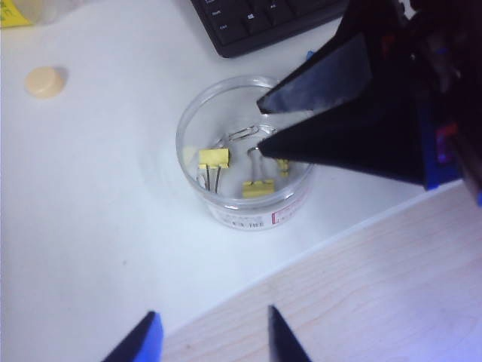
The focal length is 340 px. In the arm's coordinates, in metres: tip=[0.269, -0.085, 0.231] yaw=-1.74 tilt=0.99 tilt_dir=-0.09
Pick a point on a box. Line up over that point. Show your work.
Box: pixel (187, 130)
Where the gripper would land: (265, 347)
Error right in the image ≈ -0.046 m
Error up in the image ≈ 0.135 m
Image right, in the arm's axes = (cos(yaw), sin(yaw)) = (cos(-1.74), sin(-1.74)) = (-0.168, -0.986)
Image up, in the arm's axes = (-sin(yaw), cos(yaw)) = (0.986, -0.168)
Move = error right × image right + error up × image up = -0.046 × (-0.168, -0.986) + 0.135 × (0.986, -0.168) = (0.141, 0.023) m
Goal = tip + move = (0.269, -0.085) + (0.141, 0.023) = (0.410, -0.062) m
Length of the move = √(0.141² + 0.023²) = 0.143 m
Lined up before the move (within 0.02 m)? 0.143 ≥ 0.02, so no
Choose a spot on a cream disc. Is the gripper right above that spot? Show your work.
Cream disc: pixel (44, 81)
Where the gripper would land: (265, 347)
Error right in the image ≈ -0.208 m
Error up in the image ≈ 0.228 m
Image right, in the arm's axes = (cos(yaw), sin(yaw)) = (cos(-1.74), sin(-1.74)) = (-0.168, -0.986)
Image up, in the arm's axes = (-sin(yaw), cos(yaw)) = (0.986, -0.168)
Move = error right × image right + error up × image up = -0.208 × (-0.168, -0.986) + 0.228 × (0.986, -0.168) = (0.260, 0.167) m
Goal = tip + move = (0.269, -0.085) + (0.260, 0.167) = (0.529, 0.082) m
Length of the move = √(0.260² + 0.167²) = 0.309 m
Lined up (within 0.02 m)? 0.309 ≥ 0.02, so no
